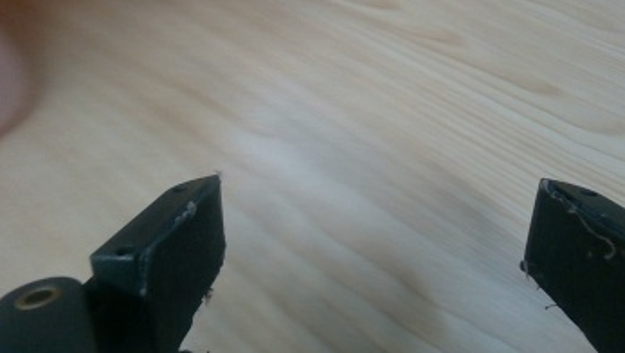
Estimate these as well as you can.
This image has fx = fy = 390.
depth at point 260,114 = 15.9 cm.
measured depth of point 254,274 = 13.0 cm.
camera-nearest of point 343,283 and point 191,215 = Point 191,215.
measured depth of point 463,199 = 14.5 cm.
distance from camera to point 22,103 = 15.8 cm.
